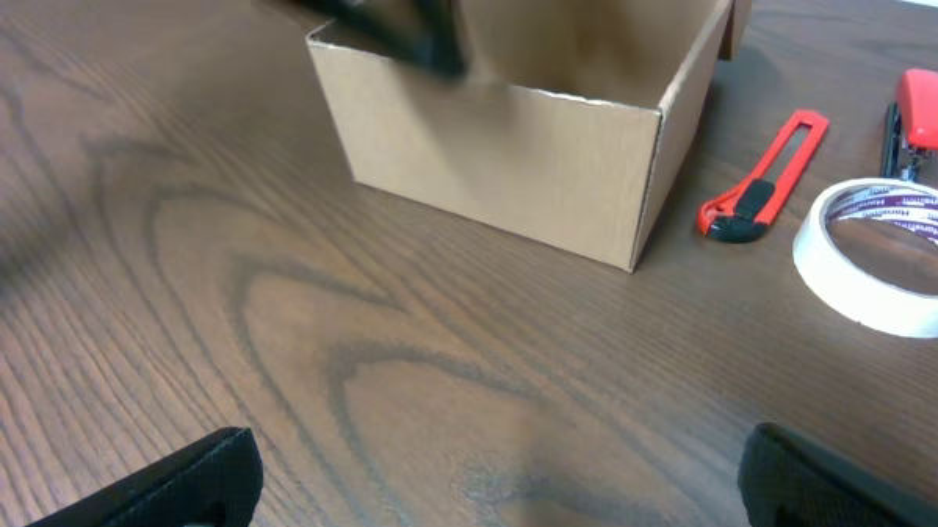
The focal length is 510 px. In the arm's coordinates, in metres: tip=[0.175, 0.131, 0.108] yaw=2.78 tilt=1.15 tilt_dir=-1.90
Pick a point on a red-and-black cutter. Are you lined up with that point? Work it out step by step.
Red-and-black cutter: at (736, 218)
Going straight down, the gripper lands: below the image
Error right in the image: about 0.125 m
Error up in the image: about 0.178 m
Image right, in the arm's axes = (cos(yaw), sin(yaw)) = (cos(2.78), sin(2.78)) = (-0.935, 0.354)
Image up, in the arm's axes = (-sin(yaw), cos(yaw)) = (-0.354, -0.935)
Move = error right * image right + error up * image up = 0.125 * (-0.935, 0.354) + 0.178 * (-0.354, -0.935) = (-0.180, -0.122) m
Target = tip + move = (0.175, 0.131) + (-0.180, -0.122) = (-0.005, 0.009) m
Distance to move = sqrt((-0.180)^2 + (-0.122)^2) = 0.217 m
Lined up (within 0.02 m)? 0.217 >= 0.02, so no
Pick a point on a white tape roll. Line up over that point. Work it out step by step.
White tape roll: at (899, 311)
Going straight down, the gripper lands: below the image
Error right in the image: about 0.178 m
Error up in the image: about 0.108 m
Image right, in the arm's axes = (cos(yaw), sin(yaw)) = (cos(2.78), sin(2.78)) = (-0.935, 0.354)
Image up, in the arm's axes = (-sin(yaw), cos(yaw)) = (-0.354, -0.935)
Move = error right * image right + error up * image up = 0.178 * (-0.935, 0.354) + 0.108 * (-0.354, -0.935) = (-0.205, -0.038) m
Target = tip + move = (0.175, 0.131) + (-0.205, -0.038) = (-0.030, 0.093) m
Distance to move = sqrt((-0.205)^2 + (-0.038)^2) = 0.208 m
Lined up before moving (within 0.02 m)? 0.208 >= 0.02, so no
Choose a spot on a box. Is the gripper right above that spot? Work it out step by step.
Box: at (537, 147)
Going straight down, the gripper lands: below the image
Error right in the image: about 0.015 m
Error up in the image: about 0.170 m
Image right, in the arm's axes = (cos(yaw), sin(yaw)) = (cos(2.78), sin(2.78)) = (-0.935, 0.354)
Image up, in the arm's axes = (-sin(yaw), cos(yaw)) = (-0.354, -0.935)
Move = error right * image right + error up * image up = 0.015 * (-0.935, 0.354) + 0.170 * (-0.354, -0.935) = (-0.074, -0.154) m
Target = tip + move = (0.175, 0.131) + (-0.074, -0.154) = (0.101, -0.023) m
Distance to move = sqrt((-0.074)^2 + (-0.154)^2) = 0.171 m
Lined up (within 0.02 m)? 0.171 >= 0.02, so no
